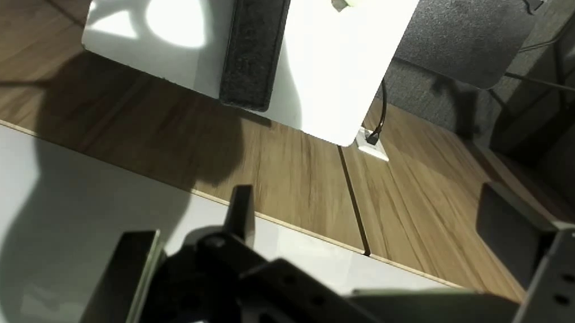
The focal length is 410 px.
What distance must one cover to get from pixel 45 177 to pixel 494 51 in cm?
54.9

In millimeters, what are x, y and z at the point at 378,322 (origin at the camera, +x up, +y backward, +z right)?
(-30, -77, 17)

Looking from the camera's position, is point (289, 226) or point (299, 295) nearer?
point (299, 295)

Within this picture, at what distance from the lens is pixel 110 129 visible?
1.990 ft

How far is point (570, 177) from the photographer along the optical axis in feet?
4.223

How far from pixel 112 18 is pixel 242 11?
0.130 metres

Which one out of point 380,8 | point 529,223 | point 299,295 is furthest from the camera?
point 380,8

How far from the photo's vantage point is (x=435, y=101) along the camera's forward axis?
1.319 meters

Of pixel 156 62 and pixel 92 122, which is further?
pixel 92 122

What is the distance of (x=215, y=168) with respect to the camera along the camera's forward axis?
0.631m

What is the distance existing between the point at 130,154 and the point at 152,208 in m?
0.104

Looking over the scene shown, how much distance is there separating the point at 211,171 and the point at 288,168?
0.488 feet

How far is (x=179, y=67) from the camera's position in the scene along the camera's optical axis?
421 mm

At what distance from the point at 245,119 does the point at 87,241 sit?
16.45 inches

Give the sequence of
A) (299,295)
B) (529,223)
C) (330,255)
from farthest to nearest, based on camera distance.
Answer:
(330,255)
(529,223)
(299,295)

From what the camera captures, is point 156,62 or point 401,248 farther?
point 401,248

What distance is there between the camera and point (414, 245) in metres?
0.673

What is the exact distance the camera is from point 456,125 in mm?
1366

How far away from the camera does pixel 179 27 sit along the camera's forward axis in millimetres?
412

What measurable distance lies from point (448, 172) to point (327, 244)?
0.563 metres

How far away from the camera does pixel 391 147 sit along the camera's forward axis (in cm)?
100.4

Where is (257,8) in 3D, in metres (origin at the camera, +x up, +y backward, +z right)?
(0.146, -0.395, -0.029)

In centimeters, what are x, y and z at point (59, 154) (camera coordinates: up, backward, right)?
(0.9, -52.6, -28.6)
